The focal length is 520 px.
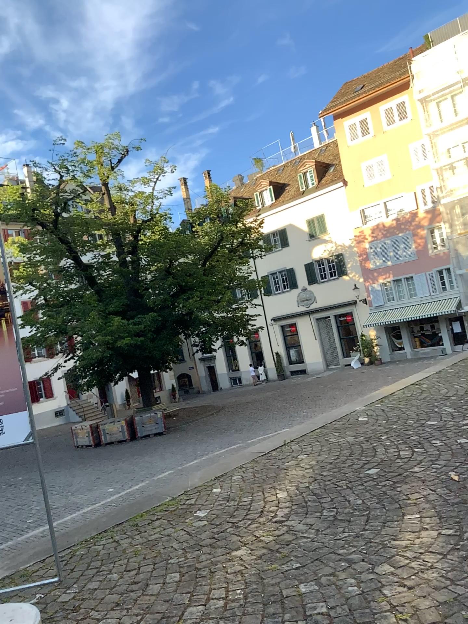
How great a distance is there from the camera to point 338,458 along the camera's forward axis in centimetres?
447

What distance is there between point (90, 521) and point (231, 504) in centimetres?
102

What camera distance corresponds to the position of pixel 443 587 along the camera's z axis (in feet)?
7.70

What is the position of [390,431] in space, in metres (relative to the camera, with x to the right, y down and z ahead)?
(1.48, 1.19, 4.93)

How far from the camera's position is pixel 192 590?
2695mm

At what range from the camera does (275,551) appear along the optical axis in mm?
2975

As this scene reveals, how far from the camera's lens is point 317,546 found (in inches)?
116

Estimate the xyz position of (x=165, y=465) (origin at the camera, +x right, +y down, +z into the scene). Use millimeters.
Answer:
(-637, 1523, 4957)

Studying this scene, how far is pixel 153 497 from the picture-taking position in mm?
4270

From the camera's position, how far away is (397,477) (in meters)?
3.77

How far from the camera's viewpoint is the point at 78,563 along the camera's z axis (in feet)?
10.9

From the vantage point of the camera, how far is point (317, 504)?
140 inches

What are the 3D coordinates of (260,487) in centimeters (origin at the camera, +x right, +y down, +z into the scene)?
(22, 144, 413)

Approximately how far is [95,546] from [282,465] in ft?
5.73
